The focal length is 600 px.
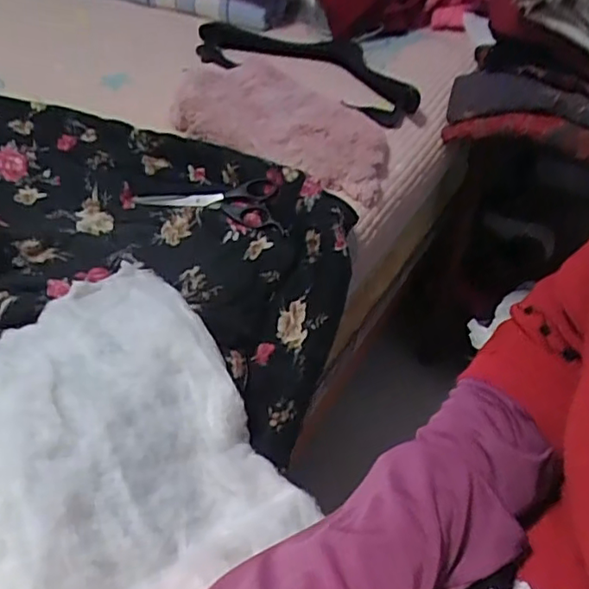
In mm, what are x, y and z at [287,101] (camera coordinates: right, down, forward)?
(-9, -244, 756)

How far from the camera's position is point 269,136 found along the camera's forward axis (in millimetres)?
703

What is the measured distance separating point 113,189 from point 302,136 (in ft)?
0.756

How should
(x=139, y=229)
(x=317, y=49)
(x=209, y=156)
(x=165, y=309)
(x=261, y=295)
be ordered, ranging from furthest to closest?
1. (x=317, y=49)
2. (x=209, y=156)
3. (x=139, y=229)
4. (x=261, y=295)
5. (x=165, y=309)

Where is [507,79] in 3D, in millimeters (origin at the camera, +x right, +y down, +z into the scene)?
(266, -268, 747)

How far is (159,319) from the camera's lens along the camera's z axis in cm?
44.2

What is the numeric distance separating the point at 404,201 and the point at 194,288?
317 millimetres

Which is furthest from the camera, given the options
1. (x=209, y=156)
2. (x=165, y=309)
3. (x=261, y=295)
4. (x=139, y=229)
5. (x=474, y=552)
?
(x=209, y=156)

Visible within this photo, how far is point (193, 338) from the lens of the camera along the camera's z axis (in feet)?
1.444

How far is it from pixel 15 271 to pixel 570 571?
1.506 ft

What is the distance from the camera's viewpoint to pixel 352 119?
72.0cm

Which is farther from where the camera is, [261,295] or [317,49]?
[317,49]

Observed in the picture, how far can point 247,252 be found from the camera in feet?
1.776

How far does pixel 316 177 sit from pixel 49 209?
0.274m

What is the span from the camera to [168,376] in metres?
0.428

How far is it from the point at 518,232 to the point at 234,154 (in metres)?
0.777

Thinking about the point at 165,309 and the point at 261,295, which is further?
the point at 261,295

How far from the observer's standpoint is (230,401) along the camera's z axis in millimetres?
427

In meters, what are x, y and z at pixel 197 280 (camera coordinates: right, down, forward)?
(-0.083, -0.012, 0.511)

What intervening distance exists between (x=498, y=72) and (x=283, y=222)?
39.3 centimetres

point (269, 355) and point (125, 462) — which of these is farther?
point (269, 355)

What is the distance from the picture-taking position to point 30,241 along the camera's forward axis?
1.738ft

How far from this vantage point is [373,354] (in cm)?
107.8
